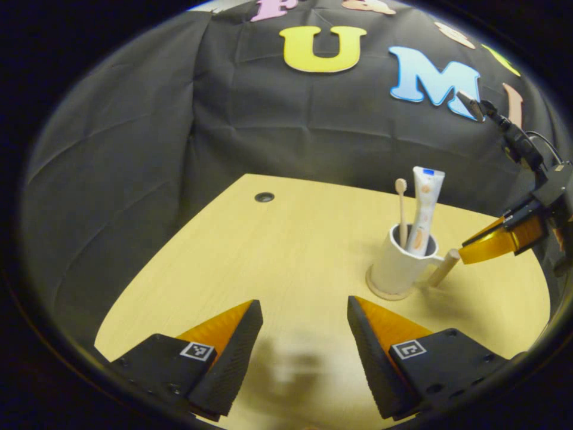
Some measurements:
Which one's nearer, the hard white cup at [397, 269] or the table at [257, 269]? hard white cup
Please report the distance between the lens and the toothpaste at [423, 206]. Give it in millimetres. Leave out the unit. 215
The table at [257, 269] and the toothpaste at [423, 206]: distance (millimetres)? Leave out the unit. 316
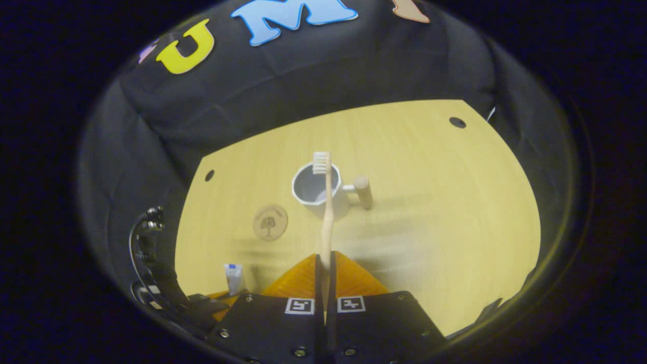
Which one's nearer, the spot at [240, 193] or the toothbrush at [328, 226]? toothbrush at [328, 226]
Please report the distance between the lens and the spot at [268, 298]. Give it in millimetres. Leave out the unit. 63
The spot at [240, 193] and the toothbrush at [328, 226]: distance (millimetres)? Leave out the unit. 397
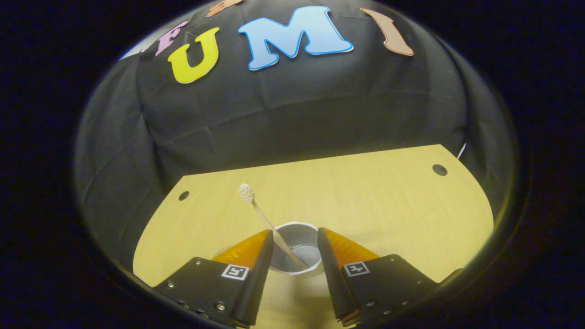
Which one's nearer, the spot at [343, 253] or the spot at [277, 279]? spot at [343, 253]
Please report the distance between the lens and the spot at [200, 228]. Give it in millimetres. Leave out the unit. 330
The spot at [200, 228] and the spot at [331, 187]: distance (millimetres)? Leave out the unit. 361
